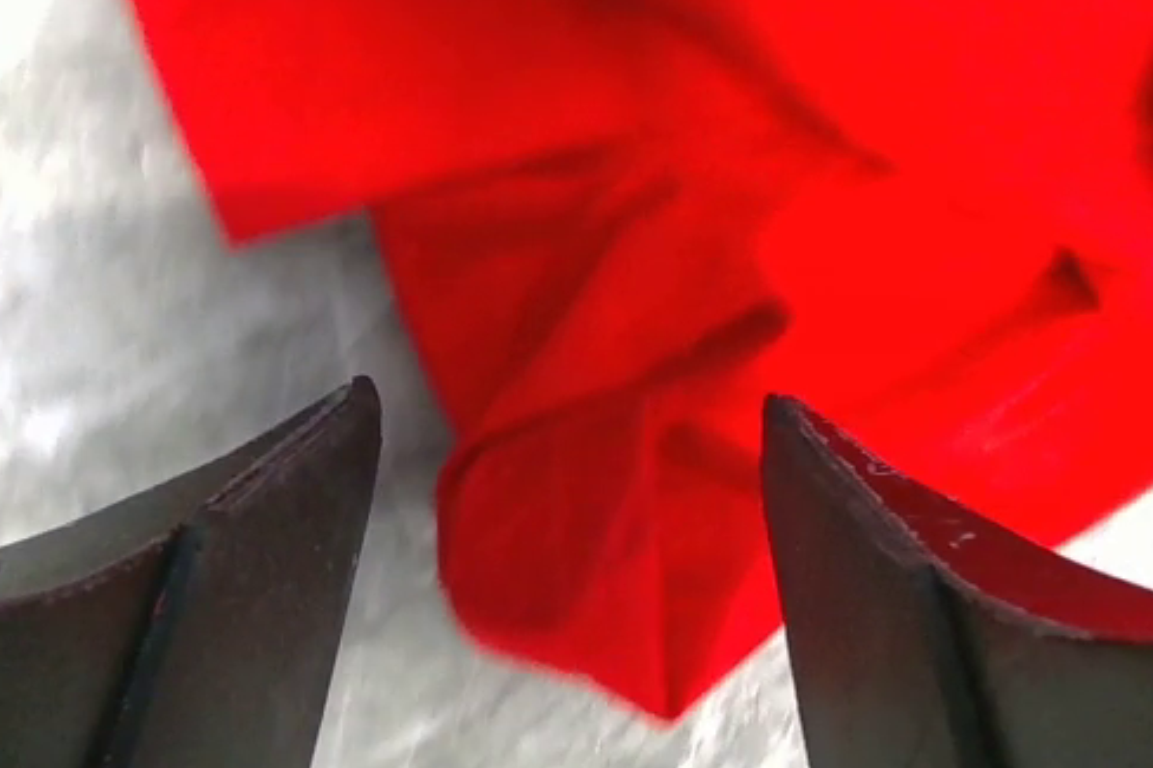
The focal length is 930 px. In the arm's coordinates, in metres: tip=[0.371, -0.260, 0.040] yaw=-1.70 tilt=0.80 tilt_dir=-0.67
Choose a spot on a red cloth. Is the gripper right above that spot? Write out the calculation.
Red cloth: pixel (839, 69)
Where the gripper would land: (567, 411)
Gap right in the image ≈ 0.048 m
Gap up in the image ≈ 0.055 m
Image right, in the arm's axes = (cos(yaw), sin(yaw)) = (cos(-1.70), sin(-1.70)) = (-0.129, -0.992)
Image up, in the arm's axes = (-sin(yaw), cos(yaw)) = (0.992, -0.129)
Move = gap right × image right + gap up × image up = 0.048 × (-0.129, -0.992) + 0.055 × (0.992, -0.129) = (0.048, -0.055) m
Goal = tip + move = (0.371, -0.260) + (0.048, -0.055) = (0.419, -0.315) m
Distance to move = √(0.048² + (-0.055)²) = 0.073 m
Lined up (within 0.02 m)? 0.073 ≥ 0.02, so no
